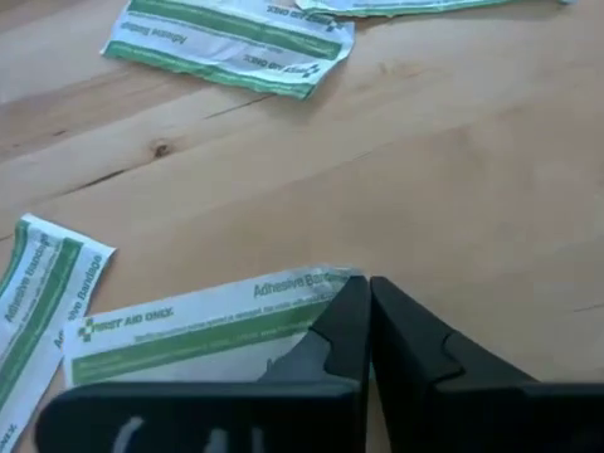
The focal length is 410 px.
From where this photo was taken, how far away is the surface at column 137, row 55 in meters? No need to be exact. Relative to the camera, the surface at column 137, row 55 sits at a depth of 0.16 meters.
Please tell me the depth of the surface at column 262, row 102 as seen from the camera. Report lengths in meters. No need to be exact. The z-distance from the camera to the surface at column 262, row 102 is 0.14 meters.
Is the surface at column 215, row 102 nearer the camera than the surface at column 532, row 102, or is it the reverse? Between the surface at column 215, row 102 and the surface at column 532, row 102, the lens is nearest to the surface at column 532, row 102.
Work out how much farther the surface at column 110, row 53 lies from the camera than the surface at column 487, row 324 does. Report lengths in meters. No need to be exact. Behind the surface at column 487, row 324, at a greater camera distance, sits the surface at column 110, row 53, by 0.06 meters.
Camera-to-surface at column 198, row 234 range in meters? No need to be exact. The camera is separated from the surface at column 198, row 234 by 0.14 meters.
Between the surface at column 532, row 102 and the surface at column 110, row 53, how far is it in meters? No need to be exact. A string stretched from the surface at column 110, row 53 to the surface at column 532, row 102 would measure 0.16 meters.
